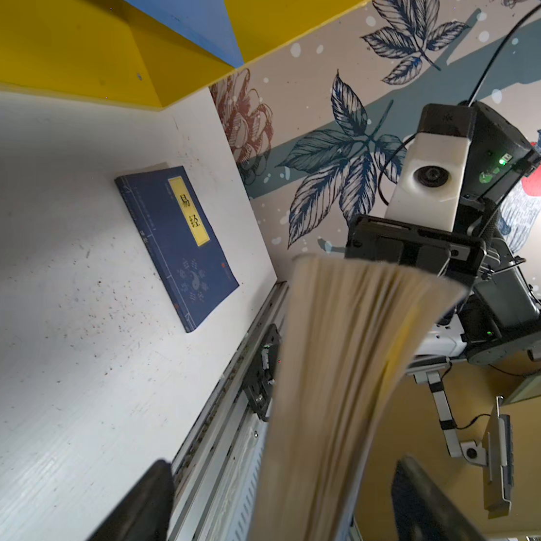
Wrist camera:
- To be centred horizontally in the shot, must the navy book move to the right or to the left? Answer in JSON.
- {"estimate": "right"}
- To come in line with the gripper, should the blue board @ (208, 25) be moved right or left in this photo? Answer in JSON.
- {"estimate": "right"}
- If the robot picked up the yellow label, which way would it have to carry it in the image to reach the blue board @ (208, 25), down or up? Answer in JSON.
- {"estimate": "up"}
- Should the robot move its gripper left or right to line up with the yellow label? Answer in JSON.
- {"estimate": "left"}
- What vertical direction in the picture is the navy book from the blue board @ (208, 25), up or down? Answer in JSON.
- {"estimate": "down"}
